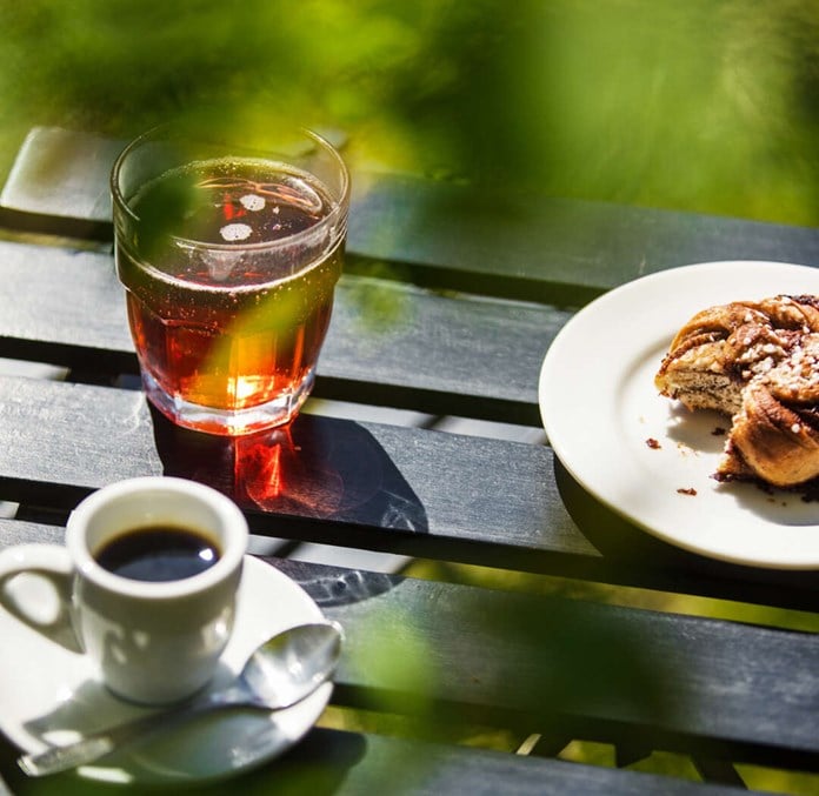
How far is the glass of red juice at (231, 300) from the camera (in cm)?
96.9
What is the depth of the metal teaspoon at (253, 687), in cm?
85.4
